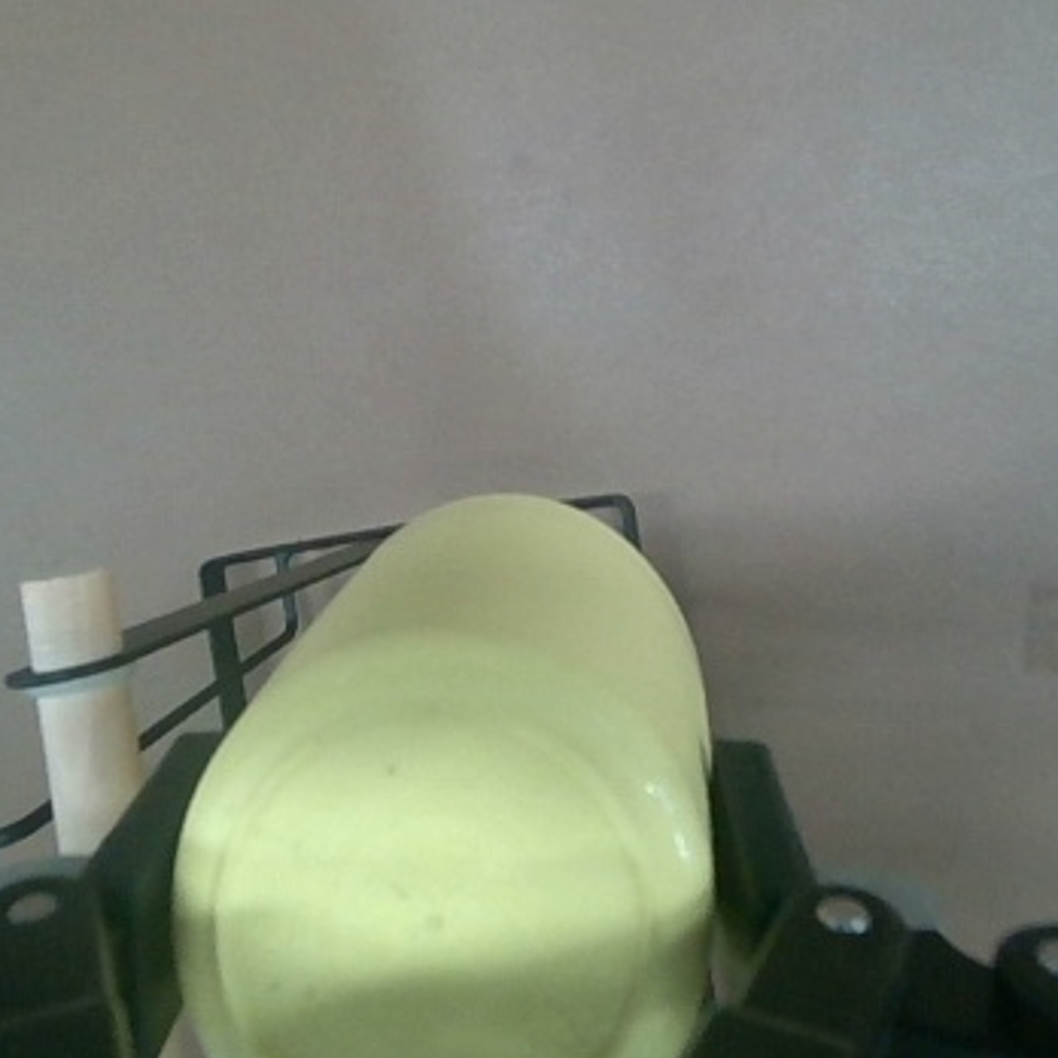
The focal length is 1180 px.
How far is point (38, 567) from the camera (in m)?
0.378
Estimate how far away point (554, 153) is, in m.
0.344
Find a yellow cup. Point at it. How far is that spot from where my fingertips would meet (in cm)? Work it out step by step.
Where the fingertips would meet: at (480, 794), depth ≈ 16.4 cm
Yellow cup: at (445, 880), depth ≈ 12.0 cm
Forward = object depth − fingertip depth = 12.0 − 16.4 = -4.4 cm
Right of the fingertips ≈ -0.1 cm
Down from the fingertips ≈ -0.7 cm
Straight-line distance = √(forward² + right² + down²) = √((-4.4)² + (-0.1)² + (-0.7)²) = 4.5 cm
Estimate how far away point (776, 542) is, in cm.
33.0
